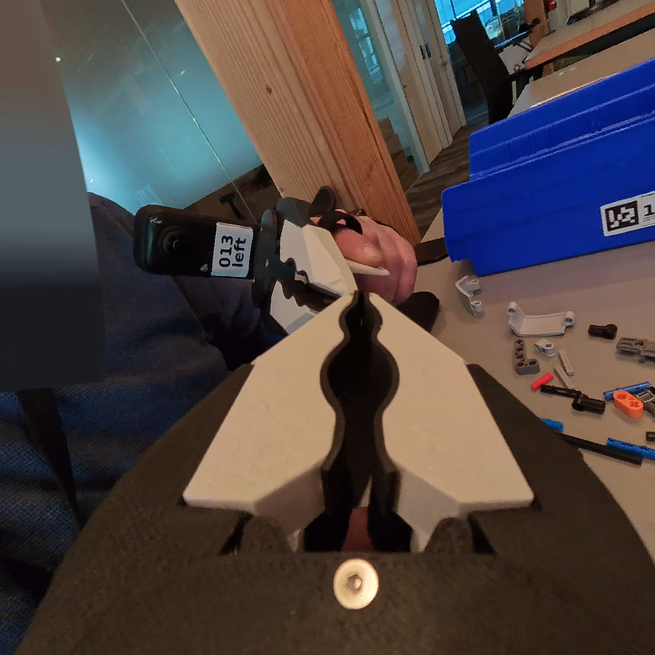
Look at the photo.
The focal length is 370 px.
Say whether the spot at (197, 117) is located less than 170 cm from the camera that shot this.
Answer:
Nope
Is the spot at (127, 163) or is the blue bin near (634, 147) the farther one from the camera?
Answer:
The spot at (127, 163)
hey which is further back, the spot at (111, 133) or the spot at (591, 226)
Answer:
The spot at (111, 133)
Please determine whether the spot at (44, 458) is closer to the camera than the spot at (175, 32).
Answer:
Yep
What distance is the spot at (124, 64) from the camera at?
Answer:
Around 213 cm
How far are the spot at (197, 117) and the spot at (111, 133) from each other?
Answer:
Around 51 cm
